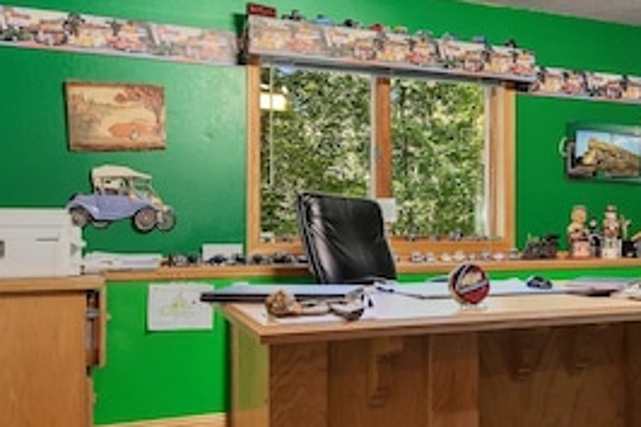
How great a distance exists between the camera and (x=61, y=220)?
283cm

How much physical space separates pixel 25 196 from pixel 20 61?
651 mm

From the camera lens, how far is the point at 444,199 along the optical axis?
13.5ft

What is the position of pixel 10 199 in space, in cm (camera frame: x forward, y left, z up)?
(343, 145, 6)

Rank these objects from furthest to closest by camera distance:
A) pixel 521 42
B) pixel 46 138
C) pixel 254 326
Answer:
pixel 521 42 → pixel 46 138 → pixel 254 326

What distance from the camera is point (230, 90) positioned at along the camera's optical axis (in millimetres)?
3677

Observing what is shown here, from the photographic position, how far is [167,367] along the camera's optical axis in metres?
3.46

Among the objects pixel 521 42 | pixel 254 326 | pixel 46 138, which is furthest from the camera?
pixel 521 42

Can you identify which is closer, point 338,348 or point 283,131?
point 338,348

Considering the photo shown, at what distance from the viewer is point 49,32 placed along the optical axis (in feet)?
11.4

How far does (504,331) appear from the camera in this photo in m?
1.79

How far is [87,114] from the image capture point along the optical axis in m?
3.50

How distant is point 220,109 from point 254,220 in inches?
24.5

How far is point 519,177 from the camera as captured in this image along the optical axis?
4149mm

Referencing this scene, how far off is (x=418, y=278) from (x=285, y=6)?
67.2 inches

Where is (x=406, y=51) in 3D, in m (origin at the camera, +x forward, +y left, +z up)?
(3.83, -0.53, 0.95)

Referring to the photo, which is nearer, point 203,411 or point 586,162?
point 203,411

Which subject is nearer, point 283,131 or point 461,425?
point 461,425

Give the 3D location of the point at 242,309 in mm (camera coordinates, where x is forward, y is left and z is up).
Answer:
(1742, 188, -253)

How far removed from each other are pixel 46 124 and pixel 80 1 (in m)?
0.64

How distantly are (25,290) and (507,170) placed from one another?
280 centimetres

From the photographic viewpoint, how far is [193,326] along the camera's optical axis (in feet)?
11.5

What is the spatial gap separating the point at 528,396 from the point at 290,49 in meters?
2.41
